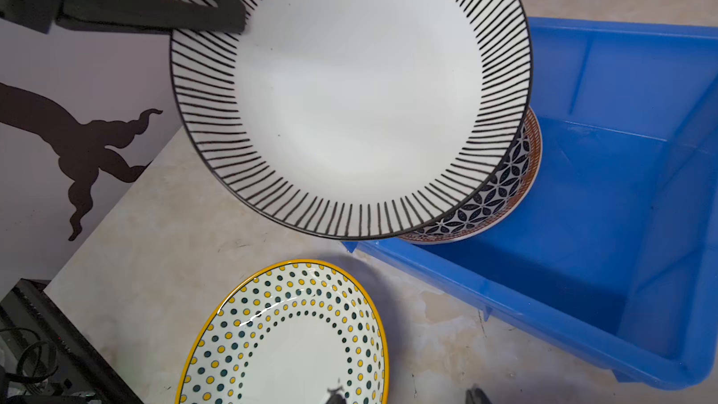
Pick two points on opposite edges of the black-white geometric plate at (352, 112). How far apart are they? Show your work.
Physical size: about 19.2 cm
Opposite edges: (179, 110), (524, 110)
Apparent size = 524 - 179 = 345 px
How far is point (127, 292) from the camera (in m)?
0.395
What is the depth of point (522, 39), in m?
0.176
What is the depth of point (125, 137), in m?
0.526
